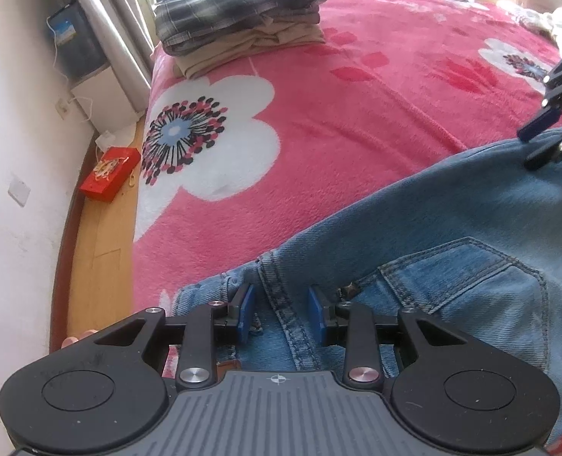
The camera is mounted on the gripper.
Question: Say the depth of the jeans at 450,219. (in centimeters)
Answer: Its depth is about 15.1 centimeters.

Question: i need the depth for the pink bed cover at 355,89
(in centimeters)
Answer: Maybe 28.6 centimeters.

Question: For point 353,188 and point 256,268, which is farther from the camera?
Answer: Point 353,188 is further away.

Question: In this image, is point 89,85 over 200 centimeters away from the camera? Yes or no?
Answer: No

